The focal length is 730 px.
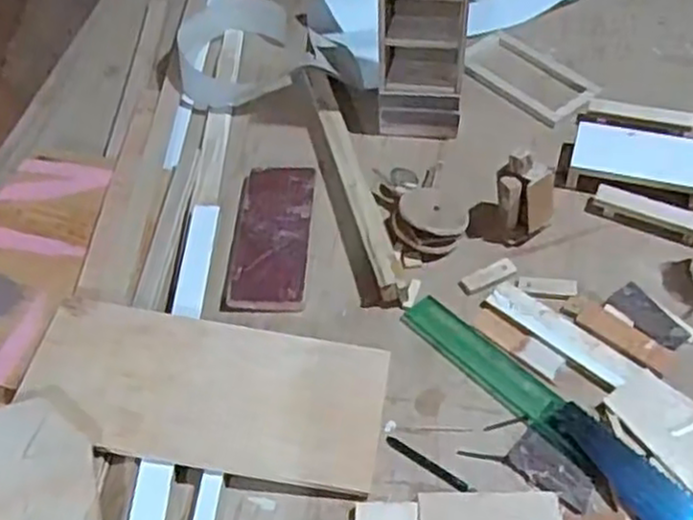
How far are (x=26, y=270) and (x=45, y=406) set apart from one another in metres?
0.208

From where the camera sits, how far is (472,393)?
775 millimetres

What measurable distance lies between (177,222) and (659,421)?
1.983ft

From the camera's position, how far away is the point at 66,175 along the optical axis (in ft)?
3.230

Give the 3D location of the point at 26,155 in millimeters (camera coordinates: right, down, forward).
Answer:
(-448, -146, 1035)

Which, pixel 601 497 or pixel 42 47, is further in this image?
pixel 42 47

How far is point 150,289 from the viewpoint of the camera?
856 mm

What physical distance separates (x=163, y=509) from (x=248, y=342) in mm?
190

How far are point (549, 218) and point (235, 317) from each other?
0.401 meters

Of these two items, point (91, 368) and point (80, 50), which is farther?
point (80, 50)

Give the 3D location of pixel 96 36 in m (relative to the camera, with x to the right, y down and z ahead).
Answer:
(-0.418, -0.372, 1.233)

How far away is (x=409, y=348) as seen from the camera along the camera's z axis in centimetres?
81.7

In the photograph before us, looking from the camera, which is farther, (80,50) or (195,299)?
(80,50)

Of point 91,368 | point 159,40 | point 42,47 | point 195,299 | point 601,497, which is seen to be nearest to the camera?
point 601,497

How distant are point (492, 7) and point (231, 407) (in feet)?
2.685

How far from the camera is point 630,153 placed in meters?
0.931

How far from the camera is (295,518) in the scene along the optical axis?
2.335ft

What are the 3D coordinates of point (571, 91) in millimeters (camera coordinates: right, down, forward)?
(336, -251, 1088)

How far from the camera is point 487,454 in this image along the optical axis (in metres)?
0.737

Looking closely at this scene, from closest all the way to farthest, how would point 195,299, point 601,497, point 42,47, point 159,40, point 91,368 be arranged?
point 601,497 < point 91,368 < point 195,299 < point 159,40 < point 42,47

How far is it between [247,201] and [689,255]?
54.9 centimetres

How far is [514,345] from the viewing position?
2.666 ft

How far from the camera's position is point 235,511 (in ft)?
2.337
